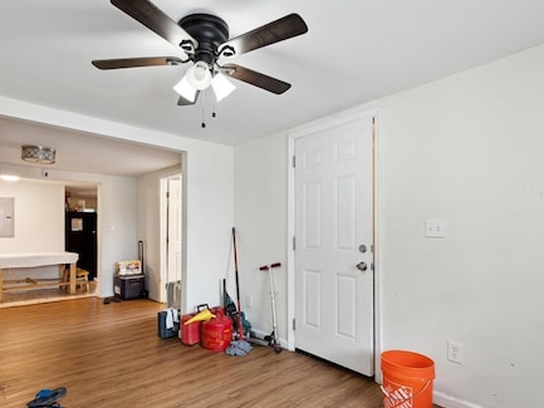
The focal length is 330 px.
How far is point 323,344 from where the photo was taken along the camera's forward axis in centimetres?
298

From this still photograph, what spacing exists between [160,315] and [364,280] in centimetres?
224

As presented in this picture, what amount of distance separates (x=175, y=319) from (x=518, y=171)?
10.7 feet

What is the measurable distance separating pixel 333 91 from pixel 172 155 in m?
2.66

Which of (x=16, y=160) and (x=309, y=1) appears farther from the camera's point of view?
(x=16, y=160)

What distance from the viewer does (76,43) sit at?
5.93 feet

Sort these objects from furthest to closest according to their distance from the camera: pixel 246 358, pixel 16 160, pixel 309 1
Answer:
pixel 16 160, pixel 246 358, pixel 309 1

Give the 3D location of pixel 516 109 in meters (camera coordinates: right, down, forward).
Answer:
(1.43, -0.54, 2.12)

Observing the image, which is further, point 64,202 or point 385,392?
point 64,202

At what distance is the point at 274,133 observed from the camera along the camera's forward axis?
11.7ft

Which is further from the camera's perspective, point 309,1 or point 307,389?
point 307,389

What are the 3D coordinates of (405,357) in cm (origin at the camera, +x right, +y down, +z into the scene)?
(94, 110, 236)

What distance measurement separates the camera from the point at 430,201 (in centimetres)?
242

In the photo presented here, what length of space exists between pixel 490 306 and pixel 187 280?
2.74 meters

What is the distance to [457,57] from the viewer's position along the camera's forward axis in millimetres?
2145

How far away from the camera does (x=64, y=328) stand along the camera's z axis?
372cm

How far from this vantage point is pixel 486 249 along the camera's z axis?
7.07 ft

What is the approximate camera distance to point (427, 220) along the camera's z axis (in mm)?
2418

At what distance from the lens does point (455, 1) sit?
164cm

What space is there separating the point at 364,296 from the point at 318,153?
1334mm

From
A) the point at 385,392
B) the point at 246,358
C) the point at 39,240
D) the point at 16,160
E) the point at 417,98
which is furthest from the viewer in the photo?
the point at 39,240

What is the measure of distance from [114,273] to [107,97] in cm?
404

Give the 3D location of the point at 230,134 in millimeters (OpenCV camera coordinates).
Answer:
(-469, -736, 3595)
